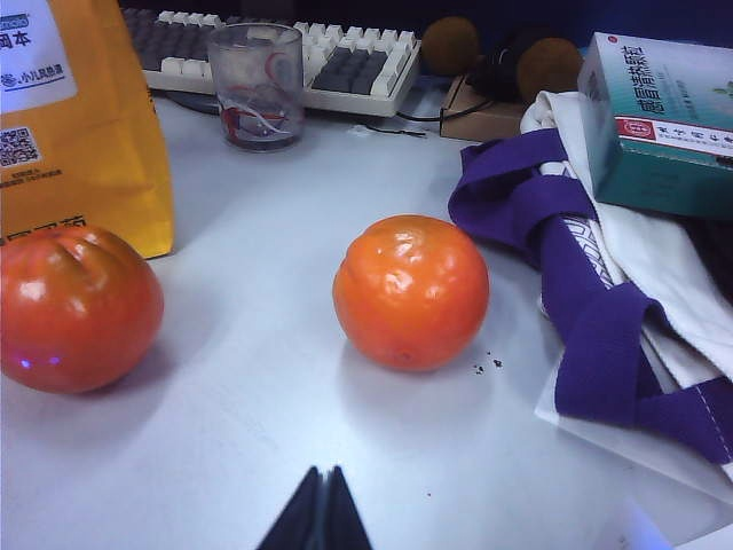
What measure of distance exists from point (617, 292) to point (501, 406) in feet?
0.252

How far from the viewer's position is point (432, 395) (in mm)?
260

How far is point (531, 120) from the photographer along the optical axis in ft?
1.241

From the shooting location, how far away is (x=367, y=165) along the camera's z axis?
452mm

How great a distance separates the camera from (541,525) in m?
0.212

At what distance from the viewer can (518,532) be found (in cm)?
20.9

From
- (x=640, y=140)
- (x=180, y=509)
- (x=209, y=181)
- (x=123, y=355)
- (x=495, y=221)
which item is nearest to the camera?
(x=180, y=509)

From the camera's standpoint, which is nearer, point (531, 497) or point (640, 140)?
point (531, 497)

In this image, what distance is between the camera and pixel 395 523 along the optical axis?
211mm

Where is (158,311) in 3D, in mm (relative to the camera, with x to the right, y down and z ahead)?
(-103, 18, 251)

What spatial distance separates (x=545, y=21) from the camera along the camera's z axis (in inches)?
22.80

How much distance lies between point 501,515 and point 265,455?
10.4 cm

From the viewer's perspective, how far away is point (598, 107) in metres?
0.324

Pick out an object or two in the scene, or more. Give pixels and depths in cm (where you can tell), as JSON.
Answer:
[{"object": "green box", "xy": [664, 122], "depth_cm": 28.4}, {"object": "keyboard", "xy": [344, 63], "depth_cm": 51.9}, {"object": "glass", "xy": [255, 84]}, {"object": "purple-and-white cloth bag", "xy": [594, 287], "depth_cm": 25.6}]

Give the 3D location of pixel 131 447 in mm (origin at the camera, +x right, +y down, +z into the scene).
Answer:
(-108, 78, 234)

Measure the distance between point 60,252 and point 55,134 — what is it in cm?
7.9

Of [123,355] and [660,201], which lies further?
[660,201]

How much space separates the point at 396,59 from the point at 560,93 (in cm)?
19.3
